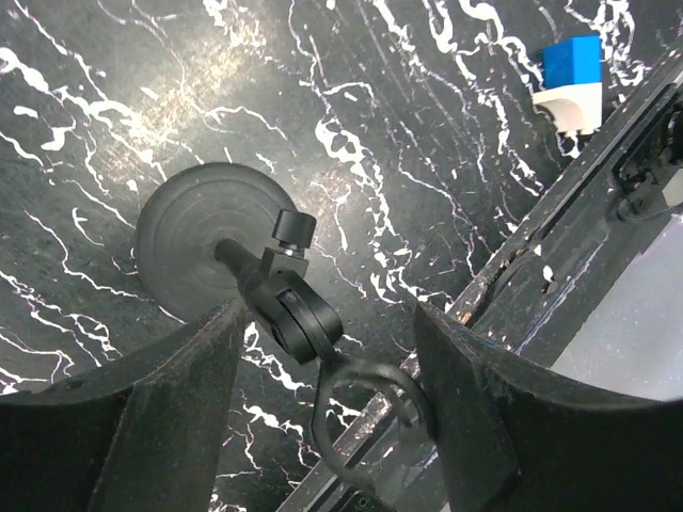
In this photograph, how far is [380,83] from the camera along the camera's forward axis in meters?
0.324

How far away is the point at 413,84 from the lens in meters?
0.335

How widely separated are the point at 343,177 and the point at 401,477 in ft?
0.933

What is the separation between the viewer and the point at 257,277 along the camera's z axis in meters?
0.166

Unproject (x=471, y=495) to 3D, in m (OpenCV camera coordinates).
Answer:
(0.030, 0.051, 0.089)

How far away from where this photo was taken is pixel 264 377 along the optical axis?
1.066 ft

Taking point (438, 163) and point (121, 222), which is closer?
point (121, 222)

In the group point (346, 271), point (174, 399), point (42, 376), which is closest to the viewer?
point (174, 399)

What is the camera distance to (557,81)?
1.224 feet

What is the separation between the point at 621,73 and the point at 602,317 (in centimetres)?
26.3

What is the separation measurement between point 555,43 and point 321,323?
0.398 metres

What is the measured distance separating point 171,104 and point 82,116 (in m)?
0.053

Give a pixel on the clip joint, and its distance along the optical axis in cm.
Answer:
[295, 317], 12.9 cm

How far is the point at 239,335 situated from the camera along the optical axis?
146mm

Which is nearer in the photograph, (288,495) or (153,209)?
(153,209)

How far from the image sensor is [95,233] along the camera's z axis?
0.868 ft

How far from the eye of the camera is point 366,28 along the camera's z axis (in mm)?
312

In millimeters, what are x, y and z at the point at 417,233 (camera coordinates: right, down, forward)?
(72, -23, 359)
